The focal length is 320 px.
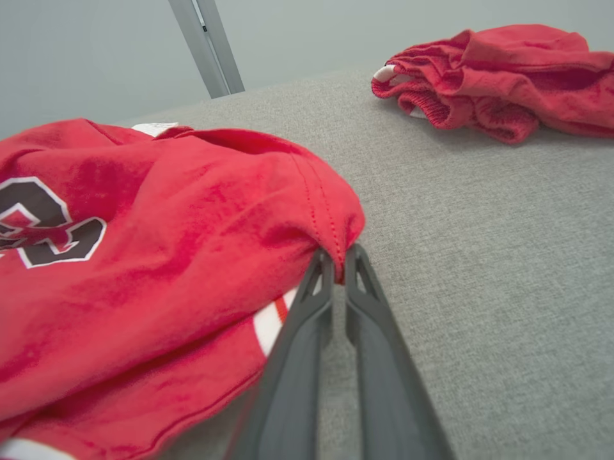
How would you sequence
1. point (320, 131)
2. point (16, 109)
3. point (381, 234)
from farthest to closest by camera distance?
point (16, 109)
point (320, 131)
point (381, 234)

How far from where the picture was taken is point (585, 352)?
111 mm

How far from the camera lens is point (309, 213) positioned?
12.3 cm

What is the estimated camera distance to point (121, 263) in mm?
144

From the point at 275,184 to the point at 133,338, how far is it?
0.258ft

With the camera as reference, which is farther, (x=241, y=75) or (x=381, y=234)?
(x=241, y=75)

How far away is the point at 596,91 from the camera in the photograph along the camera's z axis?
0.166m

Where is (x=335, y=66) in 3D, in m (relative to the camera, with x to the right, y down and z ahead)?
(0.059, -0.342, 0.650)

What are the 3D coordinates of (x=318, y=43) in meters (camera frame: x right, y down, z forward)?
(0.023, -0.371, 0.618)

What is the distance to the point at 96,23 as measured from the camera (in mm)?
556

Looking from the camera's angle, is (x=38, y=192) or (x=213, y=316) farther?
(x=38, y=192)

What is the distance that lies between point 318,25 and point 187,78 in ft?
0.913

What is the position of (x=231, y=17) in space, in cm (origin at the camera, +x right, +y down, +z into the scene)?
(-13.9, -39.1, 57.8)

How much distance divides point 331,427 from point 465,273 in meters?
0.087

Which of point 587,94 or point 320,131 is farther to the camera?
point 320,131

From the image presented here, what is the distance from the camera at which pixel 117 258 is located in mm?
150

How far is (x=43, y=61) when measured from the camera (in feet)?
1.914

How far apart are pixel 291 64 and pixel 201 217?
0.602 meters

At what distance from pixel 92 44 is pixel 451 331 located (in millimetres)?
739

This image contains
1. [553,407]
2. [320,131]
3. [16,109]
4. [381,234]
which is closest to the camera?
[553,407]

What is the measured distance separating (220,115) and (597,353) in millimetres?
324

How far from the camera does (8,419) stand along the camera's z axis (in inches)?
4.51

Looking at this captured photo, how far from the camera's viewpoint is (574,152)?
0.600ft
